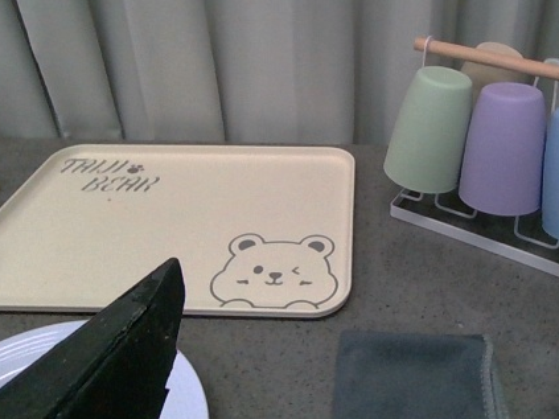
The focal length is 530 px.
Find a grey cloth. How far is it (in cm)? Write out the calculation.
Pixel: (416, 398)
Edge pixels: (335, 397), (501, 397)
Apparent size = 501 - 335 = 166 px
Physical size ≈ 12.0 cm
Depth = focal length × physical size / apparent size = 530 × 12.0 / 166 = 38.3 cm
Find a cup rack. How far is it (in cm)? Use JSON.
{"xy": [520, 239], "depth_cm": 52.8}
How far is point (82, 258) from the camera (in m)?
0.522
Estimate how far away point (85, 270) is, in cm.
50.7
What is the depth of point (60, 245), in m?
0.539
